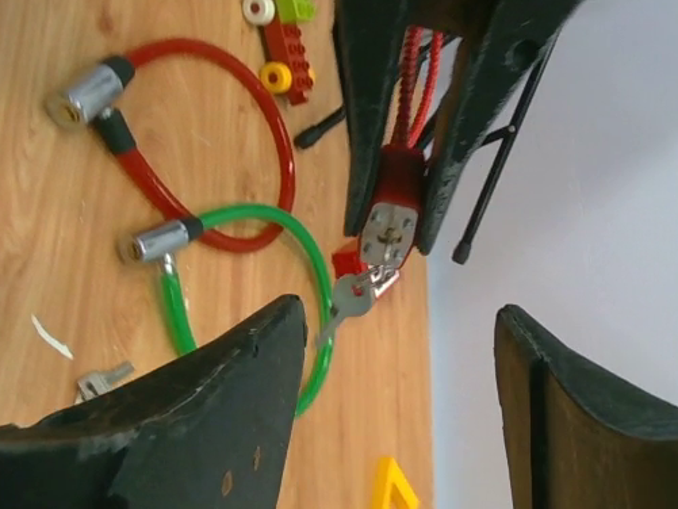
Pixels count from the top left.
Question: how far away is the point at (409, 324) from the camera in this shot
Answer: ~79.5 cm.

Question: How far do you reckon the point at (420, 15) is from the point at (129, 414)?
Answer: ~15.1 cm.

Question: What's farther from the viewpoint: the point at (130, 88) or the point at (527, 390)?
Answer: The point at (130, 88).

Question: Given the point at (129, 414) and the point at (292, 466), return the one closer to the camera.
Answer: The point at (129, 414).

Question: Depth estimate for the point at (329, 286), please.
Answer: ~59.2 cm.

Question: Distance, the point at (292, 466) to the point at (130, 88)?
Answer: ~33.6 cm.

